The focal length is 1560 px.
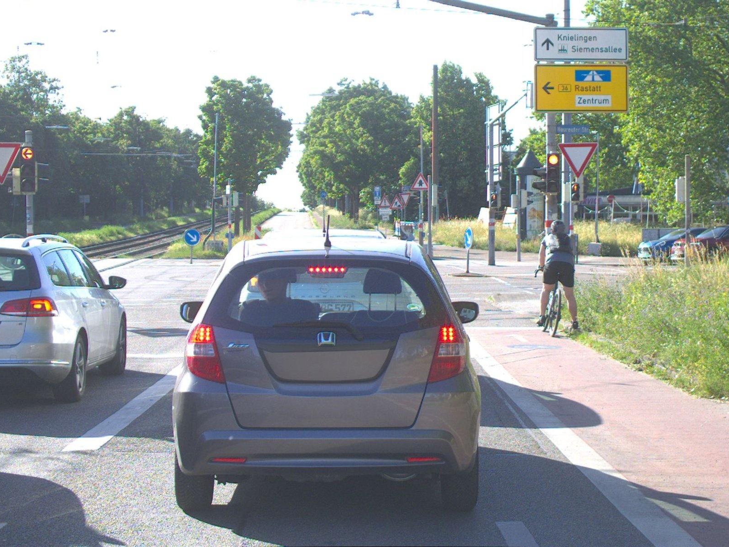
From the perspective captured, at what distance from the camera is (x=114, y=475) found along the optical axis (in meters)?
9.86

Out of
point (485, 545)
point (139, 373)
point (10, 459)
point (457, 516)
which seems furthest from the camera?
point (139, 373)

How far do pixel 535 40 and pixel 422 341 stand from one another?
24824 mm

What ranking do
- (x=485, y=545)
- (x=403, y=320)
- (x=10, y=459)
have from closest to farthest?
1. (x=485, y=545)
2. (x=403, y=320)
3. (x=10, y=459)

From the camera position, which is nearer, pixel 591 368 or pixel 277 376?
pixel 277 376

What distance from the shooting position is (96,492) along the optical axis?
9.30m

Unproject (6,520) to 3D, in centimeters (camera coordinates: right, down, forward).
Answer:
(-192, 131, 837)

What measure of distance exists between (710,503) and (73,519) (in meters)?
3.63

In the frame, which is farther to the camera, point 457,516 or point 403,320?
point 403,320

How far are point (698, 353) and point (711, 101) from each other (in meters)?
64.3

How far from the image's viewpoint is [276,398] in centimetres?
803

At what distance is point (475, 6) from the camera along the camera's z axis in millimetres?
31395

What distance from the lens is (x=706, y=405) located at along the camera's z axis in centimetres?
1491

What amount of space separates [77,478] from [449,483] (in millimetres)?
2506

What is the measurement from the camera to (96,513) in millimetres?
8520

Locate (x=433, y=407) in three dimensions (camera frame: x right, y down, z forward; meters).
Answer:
(0.36, 0.69, 8.11)

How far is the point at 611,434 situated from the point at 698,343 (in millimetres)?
4287

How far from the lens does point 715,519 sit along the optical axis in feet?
27.8

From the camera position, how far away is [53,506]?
28.7 feet

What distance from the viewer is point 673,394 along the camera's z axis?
50.3ft

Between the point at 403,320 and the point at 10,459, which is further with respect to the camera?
the point at 10,459

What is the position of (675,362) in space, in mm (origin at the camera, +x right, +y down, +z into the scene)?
(3442, 983, 17263)

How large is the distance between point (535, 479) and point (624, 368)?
8436mm
